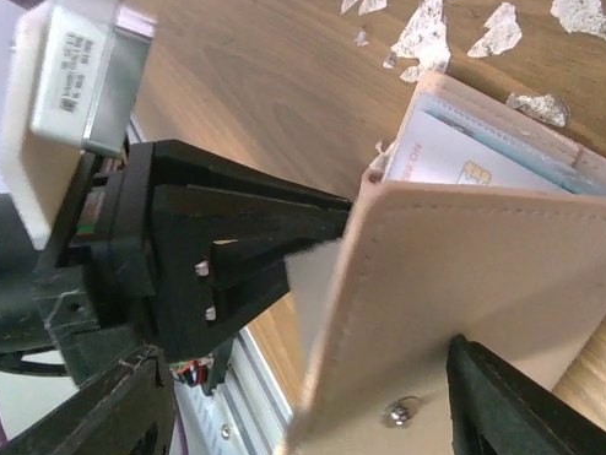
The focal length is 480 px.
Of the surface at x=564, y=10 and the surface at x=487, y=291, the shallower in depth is the surface at x=487, y=291.
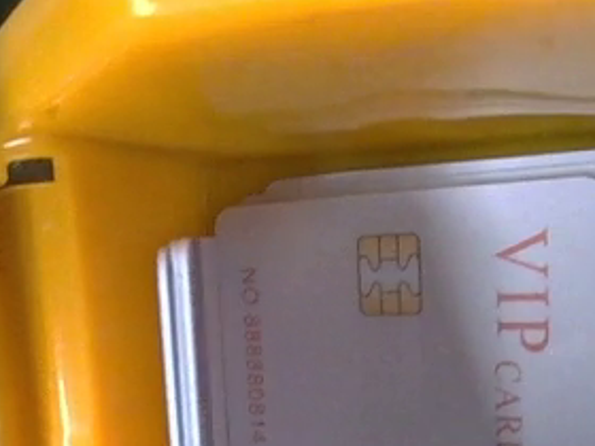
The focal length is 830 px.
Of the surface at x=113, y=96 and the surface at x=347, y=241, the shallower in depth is the surface at x=113, y=96.
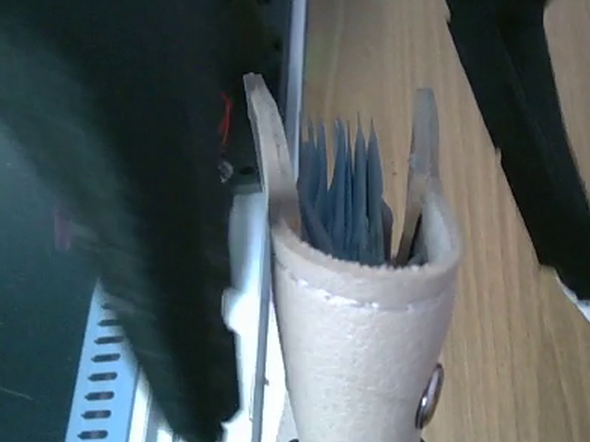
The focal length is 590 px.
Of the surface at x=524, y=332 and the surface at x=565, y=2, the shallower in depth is the surface at x=524, y=332.
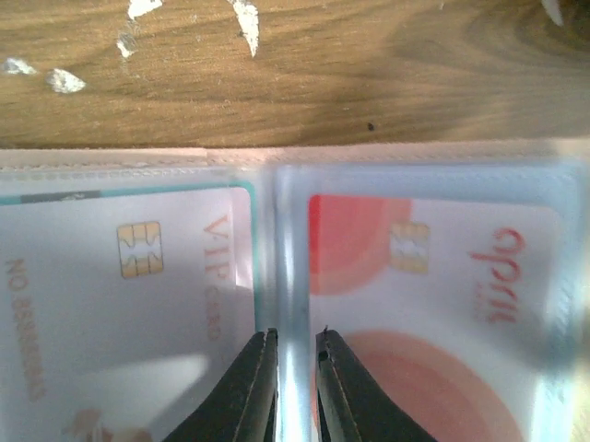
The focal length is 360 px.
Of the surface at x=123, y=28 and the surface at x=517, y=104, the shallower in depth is the surface at x=123, y=28.
